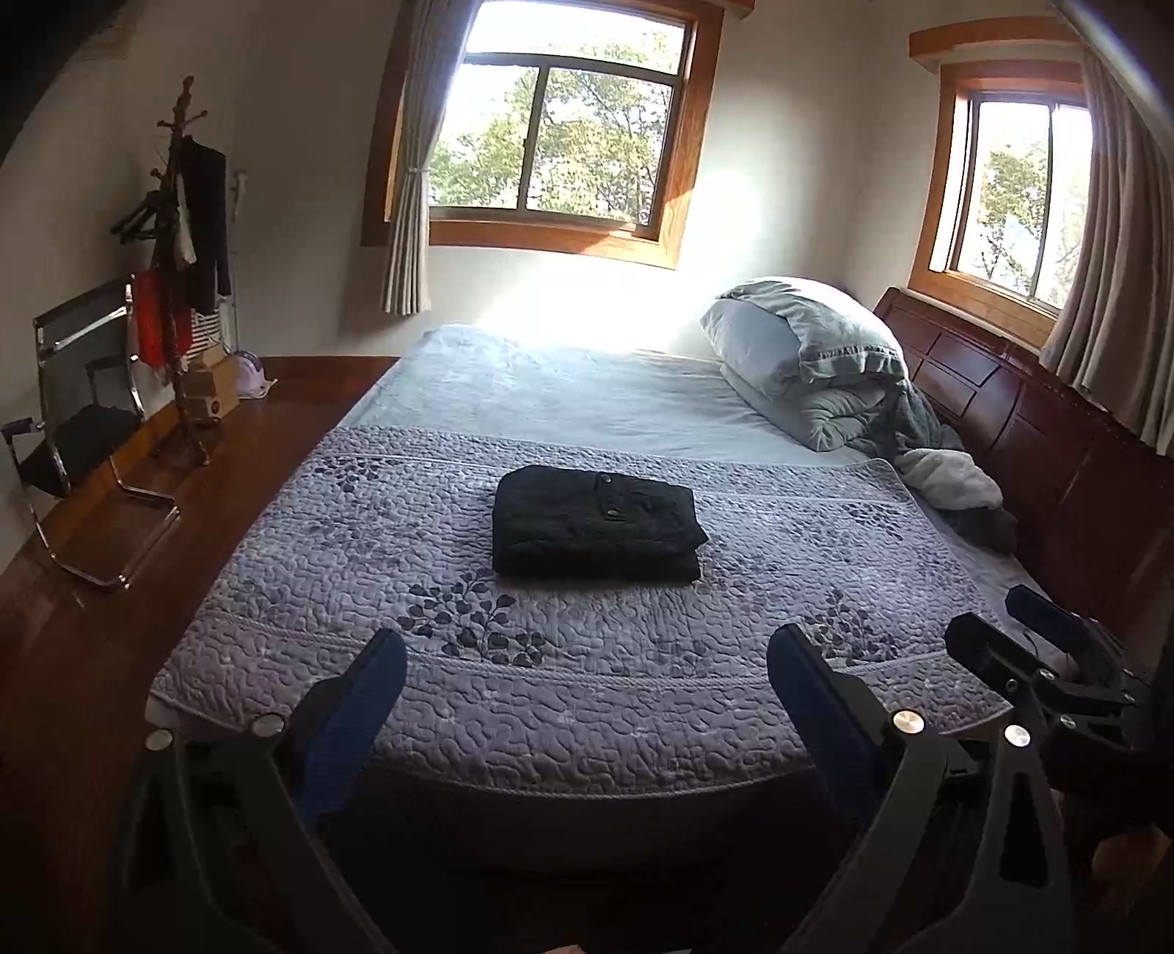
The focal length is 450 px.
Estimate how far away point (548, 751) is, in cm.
43.4
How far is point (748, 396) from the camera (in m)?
1.474
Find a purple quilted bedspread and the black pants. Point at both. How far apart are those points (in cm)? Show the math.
Purple quilted bedspread: pixel (558, 690), depth ≈ 49.7 cm
Black pants: pixel (595, 523), depth ≈ 66.8 cm
Gap in the image plane ≈ 19.5 cm
Depth gap = 66.8 − 49.7 = 17.1 cm
Straight-line distance = √(gap in the image plane² + depth gap²) = √(19.5² + 17.1²) = 25.9 cm
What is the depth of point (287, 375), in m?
2.250
